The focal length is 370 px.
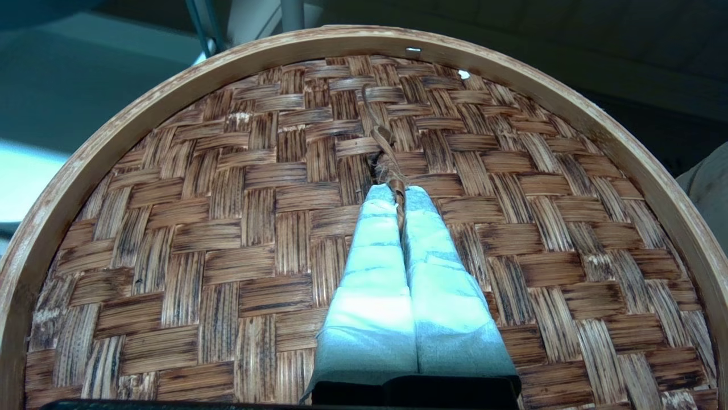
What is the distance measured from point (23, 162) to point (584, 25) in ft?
2.84

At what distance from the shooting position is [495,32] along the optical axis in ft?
2.19

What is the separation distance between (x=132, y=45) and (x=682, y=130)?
885 mm

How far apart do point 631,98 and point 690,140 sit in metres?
0.10

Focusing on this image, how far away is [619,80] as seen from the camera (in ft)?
1.96

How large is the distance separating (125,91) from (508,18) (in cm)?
64.8

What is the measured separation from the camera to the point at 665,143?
0.55m

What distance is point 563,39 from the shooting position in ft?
2.06

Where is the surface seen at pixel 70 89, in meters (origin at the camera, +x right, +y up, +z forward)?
(-0.461, 0.190, 0.573)

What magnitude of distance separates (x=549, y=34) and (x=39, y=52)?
858 millimetres

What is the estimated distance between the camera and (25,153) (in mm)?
505

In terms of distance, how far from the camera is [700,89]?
0.58 metres

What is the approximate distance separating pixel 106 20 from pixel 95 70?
120mm

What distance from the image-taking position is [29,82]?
57.5cm

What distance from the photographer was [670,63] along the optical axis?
0.58 metres

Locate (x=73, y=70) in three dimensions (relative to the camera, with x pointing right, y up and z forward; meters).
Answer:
(-0.471, 0.225, 0.592)

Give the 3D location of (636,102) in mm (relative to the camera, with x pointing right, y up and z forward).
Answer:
(431, 171, 581)

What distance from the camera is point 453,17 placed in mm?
678
